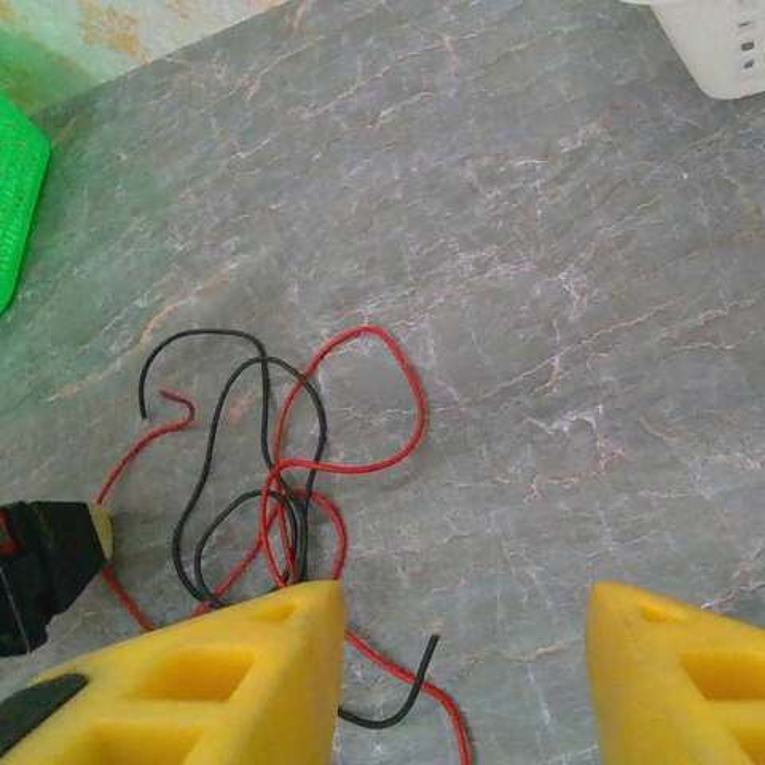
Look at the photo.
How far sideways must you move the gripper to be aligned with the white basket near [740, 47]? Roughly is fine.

Something like 11cm right.

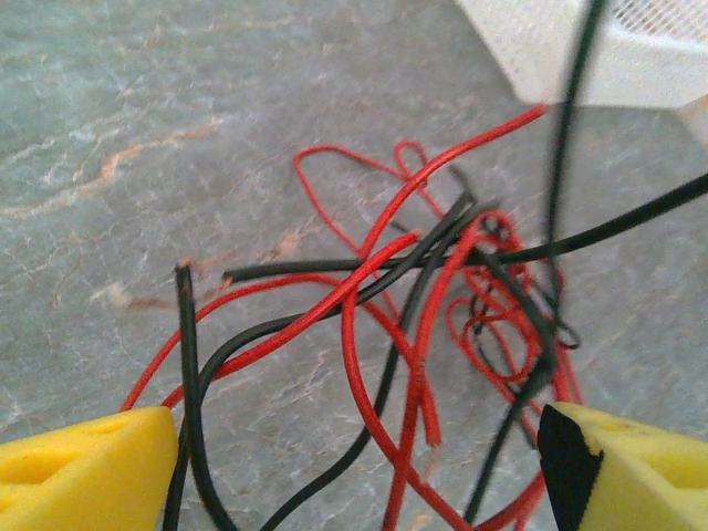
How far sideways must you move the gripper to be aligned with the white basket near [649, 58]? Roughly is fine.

Something like 26cm right.

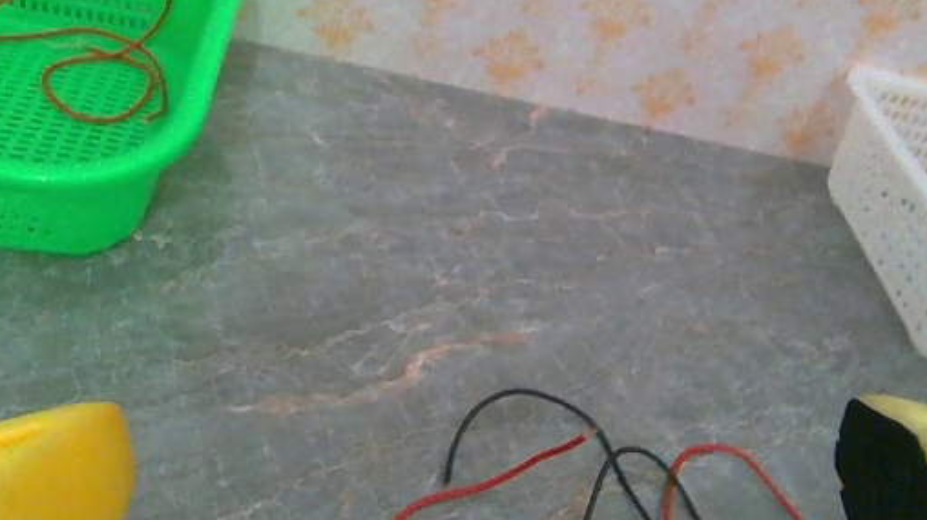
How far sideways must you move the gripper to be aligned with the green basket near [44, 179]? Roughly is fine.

Something like 19cm left.

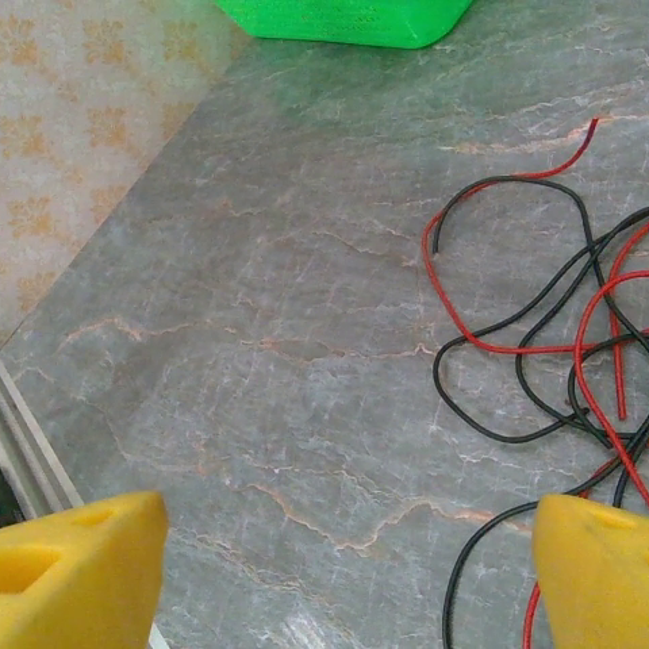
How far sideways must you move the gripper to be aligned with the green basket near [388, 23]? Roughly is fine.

Something like 3cm right.

